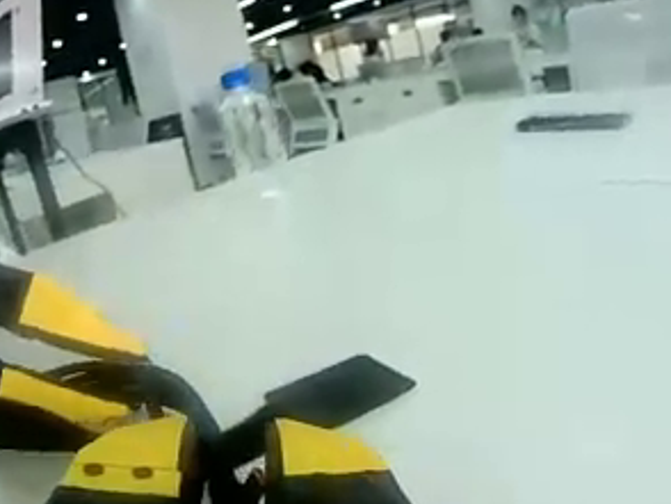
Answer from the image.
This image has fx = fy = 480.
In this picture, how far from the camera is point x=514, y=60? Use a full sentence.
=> The distance from the camera to point x=514, y=60 comes out to 7 feet.
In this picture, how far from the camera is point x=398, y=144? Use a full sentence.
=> The distance from the camera to point x=398, y=144 comes out to 2 feet.
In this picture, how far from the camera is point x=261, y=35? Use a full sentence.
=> The distance from the camera to point x=261, y=35 comes out to 16 feet.
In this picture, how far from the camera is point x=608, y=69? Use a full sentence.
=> The distance from the camera to point x=608, y=69 comes out to 3 feet.
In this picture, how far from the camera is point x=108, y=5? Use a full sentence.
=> The distance from the camera to point x=108, y=5 comes out to 15 feet.
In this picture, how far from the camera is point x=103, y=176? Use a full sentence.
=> The distance from the camera to point x=103, y=176 comes out to 6 feet.
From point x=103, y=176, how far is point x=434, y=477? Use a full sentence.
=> From point x=103, y=176 to point x=434, y=477 it is 7 feet.
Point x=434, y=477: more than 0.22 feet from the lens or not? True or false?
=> true
